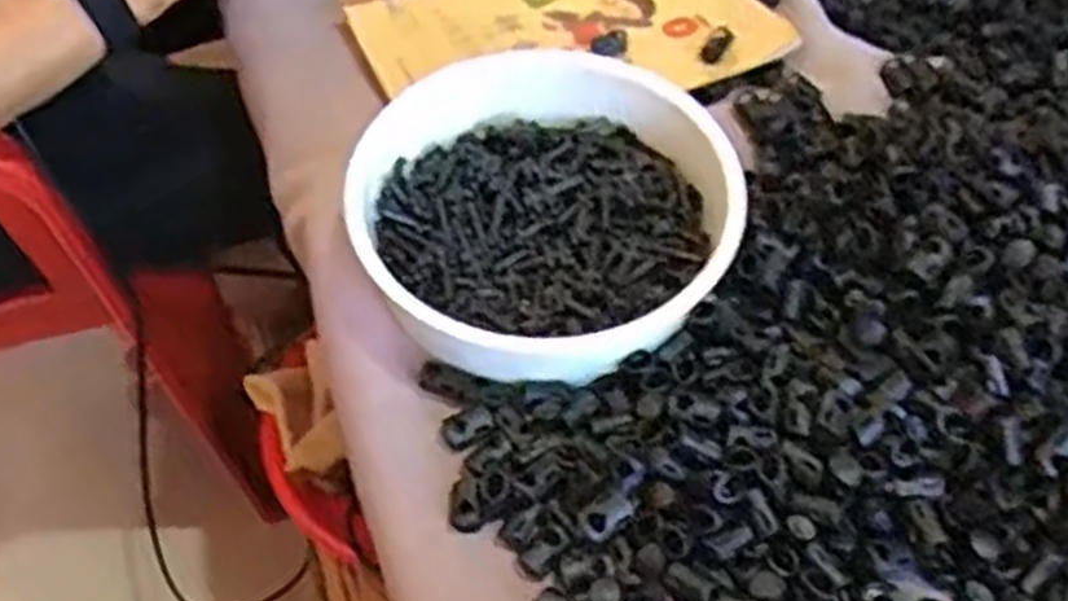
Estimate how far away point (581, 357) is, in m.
0.42
